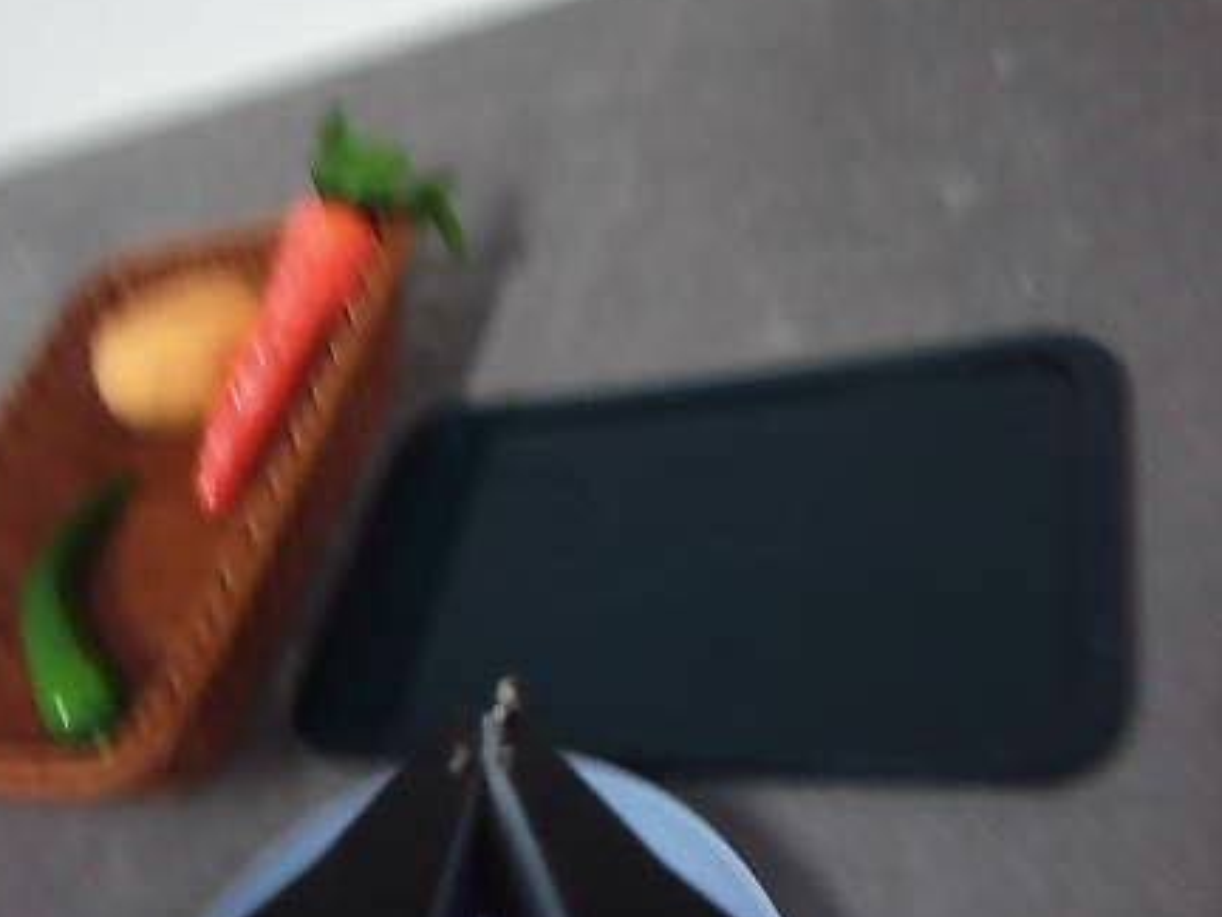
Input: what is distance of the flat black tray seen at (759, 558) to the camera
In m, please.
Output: Depth: 0.406 m.
